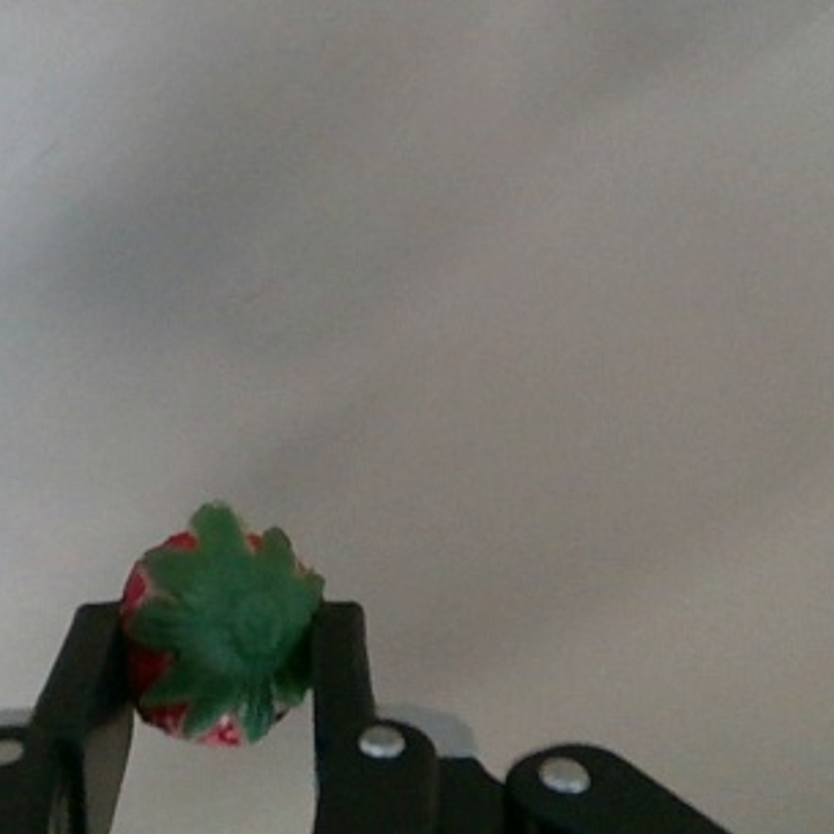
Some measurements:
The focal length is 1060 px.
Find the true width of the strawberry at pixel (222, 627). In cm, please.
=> 2.6 cm
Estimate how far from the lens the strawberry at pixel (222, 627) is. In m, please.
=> 0.144 m
